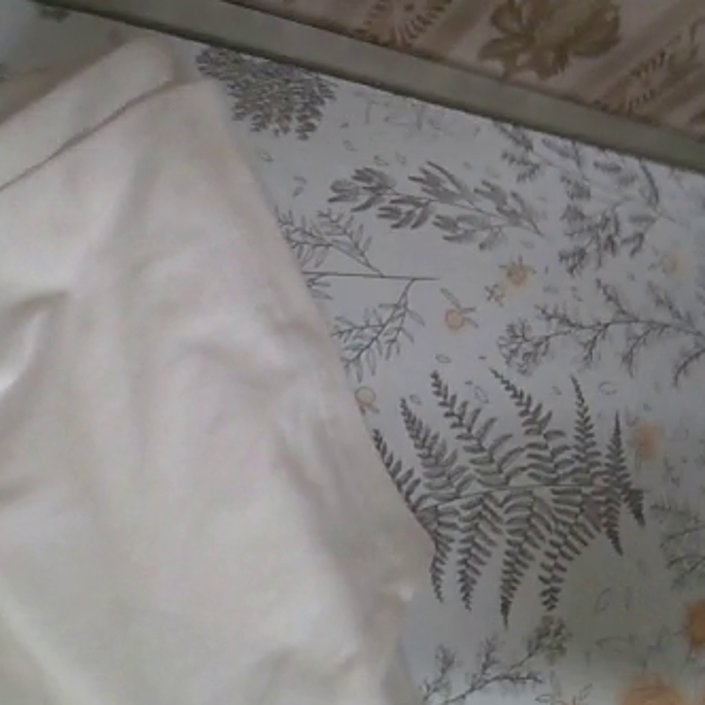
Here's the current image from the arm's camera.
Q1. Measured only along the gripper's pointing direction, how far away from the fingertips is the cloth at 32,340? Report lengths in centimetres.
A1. 17.8

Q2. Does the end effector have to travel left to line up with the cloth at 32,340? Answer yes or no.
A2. yes

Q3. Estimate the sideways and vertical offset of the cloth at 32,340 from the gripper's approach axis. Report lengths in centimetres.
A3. left 9.2, down 5.0

